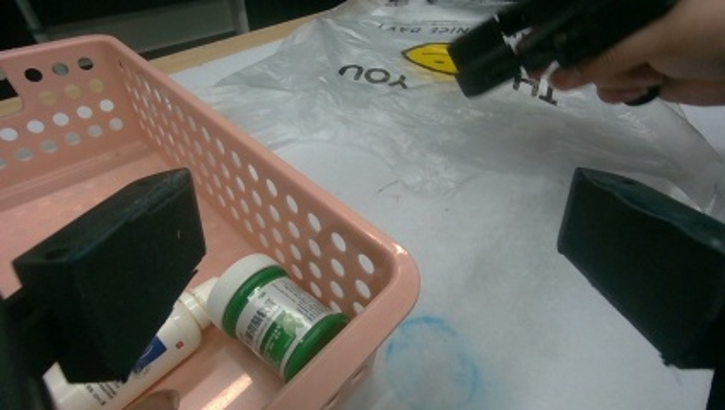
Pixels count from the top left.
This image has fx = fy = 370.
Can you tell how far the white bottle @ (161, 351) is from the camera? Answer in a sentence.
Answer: From the viewpoint of this photo, the white bottle @ (161, 351) is 159 millimetres away.
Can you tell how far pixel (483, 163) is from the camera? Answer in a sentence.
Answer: From the viewpoint of this photo, pixel (483, 163) is 303 millimetres away.
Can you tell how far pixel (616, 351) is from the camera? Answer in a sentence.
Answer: From the viewpoint of this photo, pixel (616, 351) is 191 millimetres away.
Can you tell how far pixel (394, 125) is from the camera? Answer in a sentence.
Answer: From the viewpoint of this photo, pixel (394, 125) is 337 millimetres away.
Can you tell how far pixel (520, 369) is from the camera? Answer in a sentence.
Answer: From the viewpoint of this photo, pixel (520, 369) is 182 millimetres away.
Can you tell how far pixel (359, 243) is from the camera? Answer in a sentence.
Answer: From the viewpoint of this photo, pixel (359, 243) is 139 millimetres away.
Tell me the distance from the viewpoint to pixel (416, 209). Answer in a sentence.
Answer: Pixel (416, 209) has a depth from the camera of 262 millimetres.
